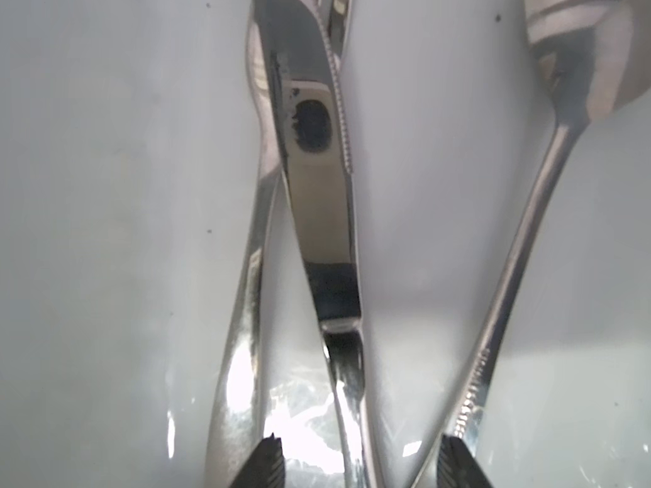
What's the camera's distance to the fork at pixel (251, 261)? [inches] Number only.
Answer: 4.4
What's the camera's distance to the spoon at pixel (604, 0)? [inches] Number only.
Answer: 3.3
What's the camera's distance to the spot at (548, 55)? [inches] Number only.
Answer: 3.5
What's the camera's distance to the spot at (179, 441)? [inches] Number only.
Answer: 5.0
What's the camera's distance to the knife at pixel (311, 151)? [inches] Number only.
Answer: 3.7
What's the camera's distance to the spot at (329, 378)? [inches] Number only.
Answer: 4.4
